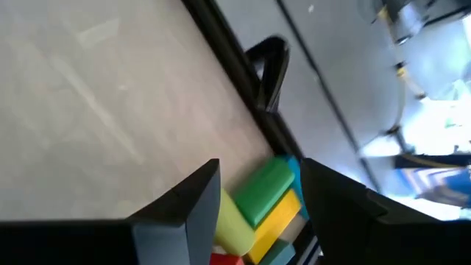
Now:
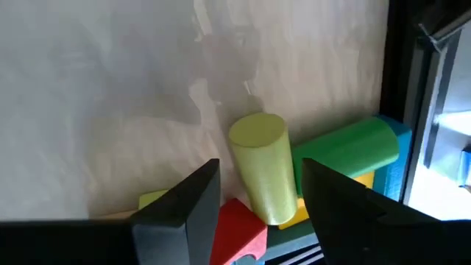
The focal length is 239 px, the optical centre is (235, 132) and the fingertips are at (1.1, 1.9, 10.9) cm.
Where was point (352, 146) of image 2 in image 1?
[267, 179]
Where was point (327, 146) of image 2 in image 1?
[253, 186]
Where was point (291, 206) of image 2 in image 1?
[251, 239]
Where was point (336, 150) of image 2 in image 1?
[259, 186]
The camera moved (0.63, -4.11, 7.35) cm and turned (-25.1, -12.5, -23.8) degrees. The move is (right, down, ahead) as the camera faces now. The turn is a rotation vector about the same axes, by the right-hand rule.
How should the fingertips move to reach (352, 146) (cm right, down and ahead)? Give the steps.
Match in image 1: (267, 179)
Lens distortion: small
Corrected for the turn = (267, 179) rotated by (25.1, 12.5, 23.8) degrees = (321, 96)
Shift in y = 96 - 146 = -50 px
Pixels from centre = 96 - 132 = -36 px
Depth = (focal length · move down - pixels from centre · move ahead) / shift = (239 · (-4.11) - (-36) · 7.35) / (-50) = (-982.29 - (-264.6)) / (-50) = -717.69 / (-50) = 14.4 cm
Right of the camera = (x - centre x) · depth / focal length = (352 - 235) · 14.4 / 239 = 7.0 cm
Down from the camera = (y - centre y) · depth / focal length = (146 - 132) · 14.4 / 239 = 0.8 cm
From the fingertips = (right, down, depth) - fingertips = (7.0, 0.8, 14.4) - (1.1, 1.9, 10.9) = (5.9, -1.1, 3.5) cm
Between the fingers? no
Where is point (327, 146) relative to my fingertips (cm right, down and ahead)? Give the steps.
Match in image 1: (253, 186)
Lens distortion: small
Corrected for the turn = (253, 186) rotated by (25.1, 12.5, 23.8) degrees = (304, 96)
Shift in y = 96 - 146 = -50 px
Pixels from centre = 96 - 132 = -36 px
Depth = (focal length · move down - pixels from centre · move ahead) / shift = (239 · (-4.11) - (-36) · 7.35) / (-50) = (-982.29 - (-264.6)) / (-50) = -717.69 / (-50) = 14.4 cm
Right of the camera = (x - centre x) · depth / focal length = (327 - 235) · 14.4 / 239 = 5.5 cm
Down from the camera = (y - centre y) · depth / focal length = (146 - 132) · 14.4 / 239 = 0.8 cm
From the fingertips = (right, down, depth) - fingertips = (5.5, 0.8, 14.4) - (1.1, 1.9, 10.9) = (4.4, -1.1, 3.5) cm
Between the fingers? no
